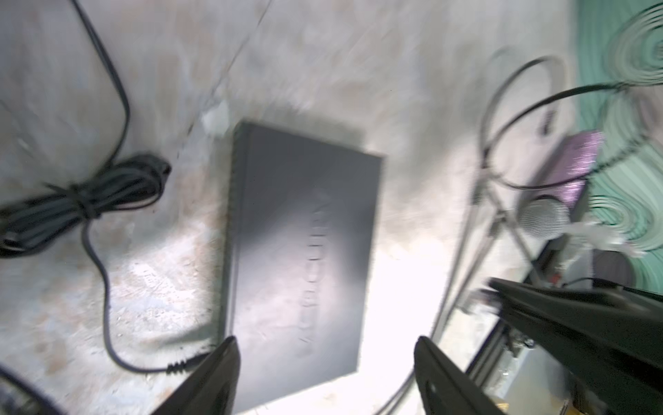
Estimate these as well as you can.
The end effector points straight at the switch after shifting 1.4 cm left and 0.3 cm up.
The switch has a depth from the camera of 14.5 cm.
